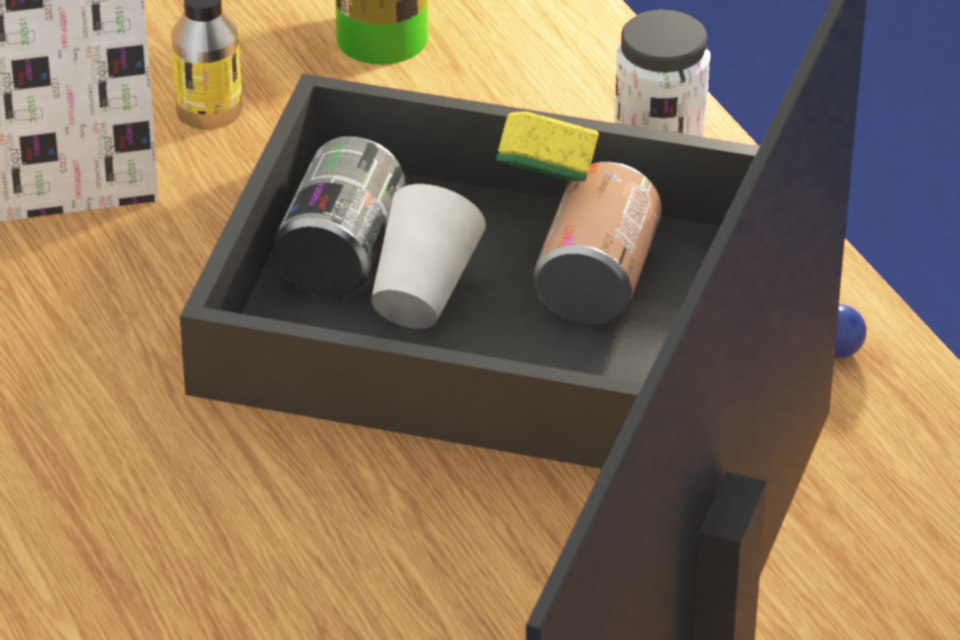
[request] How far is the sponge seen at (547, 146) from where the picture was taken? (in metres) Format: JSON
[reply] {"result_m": 2.53}
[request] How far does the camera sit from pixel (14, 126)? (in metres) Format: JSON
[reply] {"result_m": 2.60}
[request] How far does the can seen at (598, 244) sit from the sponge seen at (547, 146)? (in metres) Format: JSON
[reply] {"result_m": 0.08}
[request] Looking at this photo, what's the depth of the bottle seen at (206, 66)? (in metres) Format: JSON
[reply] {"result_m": 2.71}
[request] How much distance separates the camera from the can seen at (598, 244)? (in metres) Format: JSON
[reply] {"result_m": 2.52}
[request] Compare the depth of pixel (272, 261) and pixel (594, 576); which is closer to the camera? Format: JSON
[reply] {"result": "pixel (594, 576)"}
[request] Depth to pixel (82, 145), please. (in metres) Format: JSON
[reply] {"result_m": 2.63}
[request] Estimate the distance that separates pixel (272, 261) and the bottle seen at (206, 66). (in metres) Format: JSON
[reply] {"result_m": 0.19}
